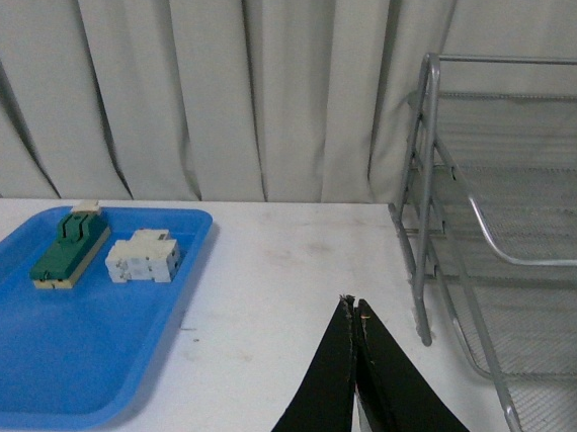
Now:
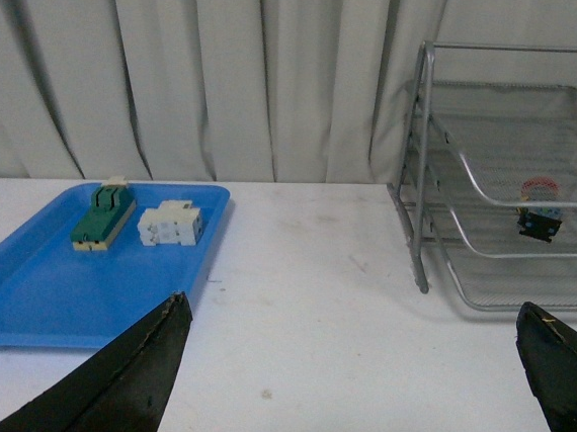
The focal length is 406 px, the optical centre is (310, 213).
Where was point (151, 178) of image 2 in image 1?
[131, 197]
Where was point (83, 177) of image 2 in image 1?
[58, 196]
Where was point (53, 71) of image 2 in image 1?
[15, 84]
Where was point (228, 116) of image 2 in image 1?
[210, 133]
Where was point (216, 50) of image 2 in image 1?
[193, 60]
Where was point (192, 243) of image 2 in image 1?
[167, 280]
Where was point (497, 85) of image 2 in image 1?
[512, 97]
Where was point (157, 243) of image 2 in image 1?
[128, 279]
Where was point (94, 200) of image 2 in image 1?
[61, 230]
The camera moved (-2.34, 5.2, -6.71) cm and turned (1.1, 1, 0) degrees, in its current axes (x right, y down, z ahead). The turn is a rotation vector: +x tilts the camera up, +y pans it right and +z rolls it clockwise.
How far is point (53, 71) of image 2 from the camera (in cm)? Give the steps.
Same point in image 1: (15, 84)
Lens distortion: small
Corrected for the turn = (15, 84) rotated by (-1.1, -1, 0) degrees = (6, 91)
Parallax in x = 6 − 53 = -47 px
Pixels from centre = 6 − 310 = -304 px
Depth = (focal length × move right − pixels from centre × move ahead) ÷ parallax = (406 × (-2.34) − (-304) × (-6.71)) ÷ (-47) = (-950.04 − 2039.84) ÷ (-47) = -2989.88 ÷ (-47) = 63.6 cm
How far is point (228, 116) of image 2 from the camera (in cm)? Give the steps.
Same point in image 1: (210, 133)
Lens distortion: small
Corrected for the turn = (210, 133) rotated by (-1.1, -1, 0) degrees = (203, 141)
Parallax in x = 203 − 228 = -25 px
Pixels from centre = 203 − 310 = -107 px
Depth = (focal length × move right − pixels from centre × move ahead) ÷ parallax = (406 × (-2.34) − (-107) × (-6.71)) ÷ (-25) = (-950.04 − 717.97) ÷ (-25) = -1668.01 ÷ (-25) = 66.7 cm
